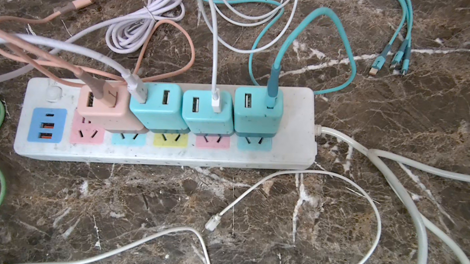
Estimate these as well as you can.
Drag the power strip at (51, 122) horizontally toward the nearest side edge of the frame. Which of its sides is at the back, right or left?
Right.
Scanning the image column by column from left to right, which do you reach first, the teal plug at (256, 118) or the power strip at (51, 122)?
The power strip.
